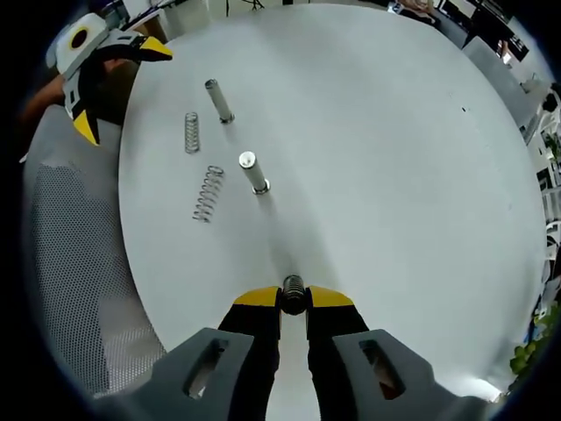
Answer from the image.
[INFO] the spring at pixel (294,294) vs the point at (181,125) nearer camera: spring at pixel (294,294)
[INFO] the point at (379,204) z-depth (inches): 6
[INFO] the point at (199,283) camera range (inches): 6
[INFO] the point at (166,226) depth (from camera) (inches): 6
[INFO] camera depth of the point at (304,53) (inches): 8
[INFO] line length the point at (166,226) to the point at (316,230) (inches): 6
